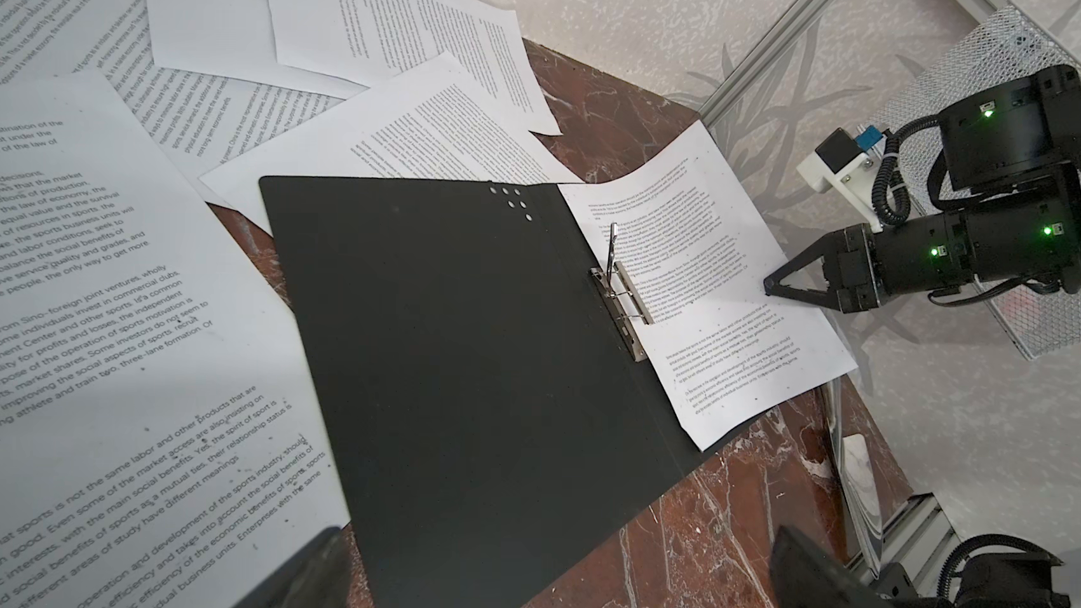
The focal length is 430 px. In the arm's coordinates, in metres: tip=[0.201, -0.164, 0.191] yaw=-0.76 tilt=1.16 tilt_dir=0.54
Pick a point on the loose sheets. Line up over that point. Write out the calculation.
Loose sheets: at (84, 324)
Where the gripper would land: (367, 603)
Error right in the picture ≈ -0.161 m
Error up in the picture ≈ 0.107 m
Picture right, in the arm's axes = (cos(yaw), sin(yaw)) = (cos(-0.76), sin(-0.76)) = (0.725, -0.689)
Picture up, in the arm's axes = (-sin(yaw), cos(yaw)) = (0.689, 0.725)
Move = error right × picture right + error up × picture up = -0.161 × (0.725, -0.689) + 0.107 × (0.689, 0.725) = (-0.043, 0.189) m
New position = tip + move = (0.201, -0.164) + (-0.043, 0.189) = (0.158, 0.025) m
Length of the move = √((-0.043)² + 0.189²) = 0.194 m
Lined up already (within 0.02 m)? 0.194 ≥ 0.02, so no
